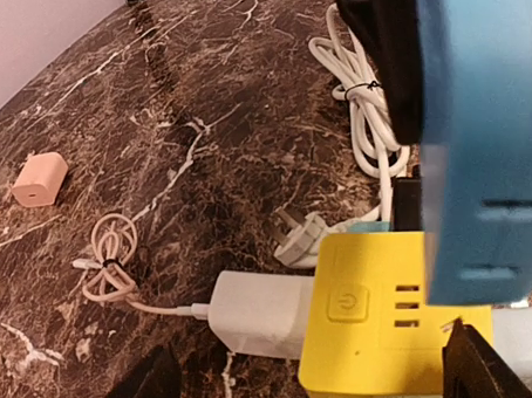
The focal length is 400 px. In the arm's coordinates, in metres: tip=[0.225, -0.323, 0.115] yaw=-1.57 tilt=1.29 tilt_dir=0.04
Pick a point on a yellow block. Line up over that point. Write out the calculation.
Yellow block: pixel (370, 366)
Where the gripper would land: (303, 385)
Error right in the image ≈ 0.021 m
Error up in the image ≈ 0.004 m
Image right, in the arm's axes = (cos(yaw), sin(yaw)) = (cos(-1.57), sin(-1.57)) = (0.001, -1.000)
Image up, in the arm's axes = (-sin(yaw), cos(yaw)) = (1.000, 0.001)
Move = error right × image right + error up × image up = 0.021 × (0.001, -1.000) + 0.004 × (1.000, 0.001) = (0.004, -0.021) m
Target = tip + move = (0.225, -0.323) + (0.004, -0.021) = (0.229, -0.344) m
Length of the move = √(0.004² + (-0.021)²) = 0.021 m
Lined up already (within 0.02 m)? 0.021 ≥ 0.02, so no
